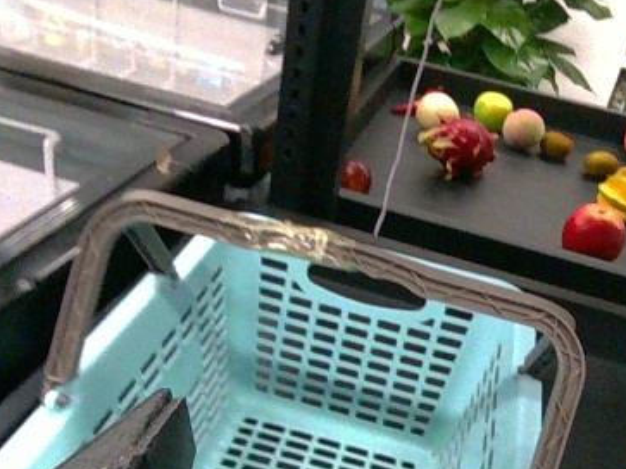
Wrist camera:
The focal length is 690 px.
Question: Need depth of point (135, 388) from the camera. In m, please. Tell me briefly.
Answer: Point (135, 388) sits about 0.473 meters away.

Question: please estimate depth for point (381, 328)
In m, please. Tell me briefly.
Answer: 0.615 meters or so.

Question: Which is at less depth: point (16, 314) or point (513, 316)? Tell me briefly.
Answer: point (513, 316)

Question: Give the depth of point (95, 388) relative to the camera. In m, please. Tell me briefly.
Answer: It's 0.421 meters away.

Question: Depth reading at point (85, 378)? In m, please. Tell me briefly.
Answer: Looks like 0.410 meters.

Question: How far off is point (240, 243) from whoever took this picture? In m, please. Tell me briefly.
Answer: Point (240, 243) sits about 0.377 meters away.

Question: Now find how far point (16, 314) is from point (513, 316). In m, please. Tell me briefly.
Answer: roughly 0.393 meters

